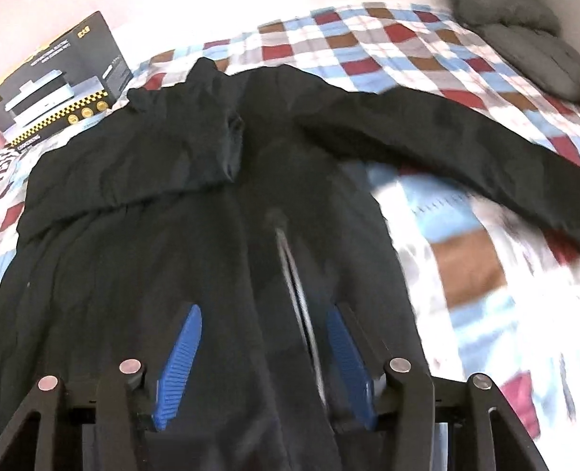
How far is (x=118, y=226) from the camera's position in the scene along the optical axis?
29.2 centimetres

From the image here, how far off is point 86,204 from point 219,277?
0.228 meters

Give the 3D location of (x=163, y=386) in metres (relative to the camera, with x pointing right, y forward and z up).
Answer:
(-0.033, 0.066, -0.041)

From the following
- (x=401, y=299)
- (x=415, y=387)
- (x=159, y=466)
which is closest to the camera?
(x=415, y=387)

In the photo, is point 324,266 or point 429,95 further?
point 429,95

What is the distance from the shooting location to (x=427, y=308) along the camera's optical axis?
0.730ft

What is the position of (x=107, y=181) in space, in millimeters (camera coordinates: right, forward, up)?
(-224, 305, 68)

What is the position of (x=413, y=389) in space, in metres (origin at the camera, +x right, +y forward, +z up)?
(0.033, 0.064, -0.040)

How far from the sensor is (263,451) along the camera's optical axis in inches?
5.88

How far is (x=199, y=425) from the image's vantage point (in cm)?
16.0

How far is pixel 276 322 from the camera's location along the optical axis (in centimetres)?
19.8

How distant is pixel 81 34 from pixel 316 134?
0.599 metres

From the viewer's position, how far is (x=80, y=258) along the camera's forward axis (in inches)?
10.34

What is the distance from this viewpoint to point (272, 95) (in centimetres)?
37.3

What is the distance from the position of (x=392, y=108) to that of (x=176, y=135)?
25.3 centimetres

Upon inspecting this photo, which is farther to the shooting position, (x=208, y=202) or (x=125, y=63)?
(x=125, y=63)

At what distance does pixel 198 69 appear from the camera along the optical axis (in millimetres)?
433

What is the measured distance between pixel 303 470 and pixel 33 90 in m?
0.885

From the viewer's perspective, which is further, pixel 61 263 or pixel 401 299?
pixel 61 263

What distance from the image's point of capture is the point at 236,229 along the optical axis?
250mm

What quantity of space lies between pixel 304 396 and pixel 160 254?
169 millimetres

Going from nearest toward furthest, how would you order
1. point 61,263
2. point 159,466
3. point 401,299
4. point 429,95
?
point 159,466 → point 401,299 → point 61,263 → point 429,95

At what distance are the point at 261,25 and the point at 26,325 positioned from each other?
84.0 cm
